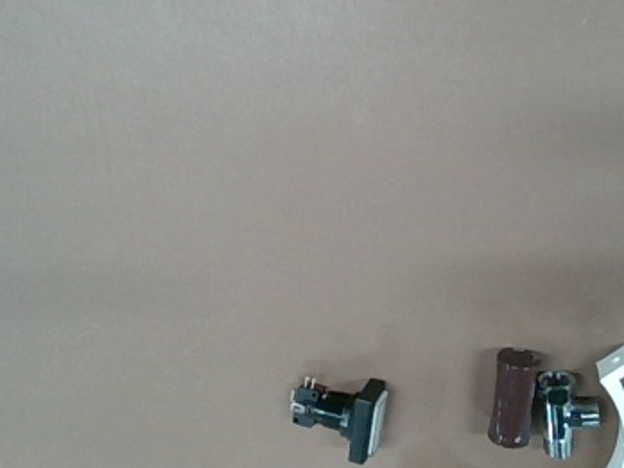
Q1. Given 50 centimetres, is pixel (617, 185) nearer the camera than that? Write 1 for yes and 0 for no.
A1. 1

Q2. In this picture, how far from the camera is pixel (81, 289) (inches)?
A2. Roughly 20.1 inches.

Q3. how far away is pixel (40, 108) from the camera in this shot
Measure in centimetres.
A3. 48.3 centimetres, roughly.

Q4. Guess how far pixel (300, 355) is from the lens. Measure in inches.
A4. Approximately 19.3 inches.

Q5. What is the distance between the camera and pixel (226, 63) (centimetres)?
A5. Looks like 44.8 centimetres.

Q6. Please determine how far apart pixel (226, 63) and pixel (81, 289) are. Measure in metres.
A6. The distance is about 0.193 metres.

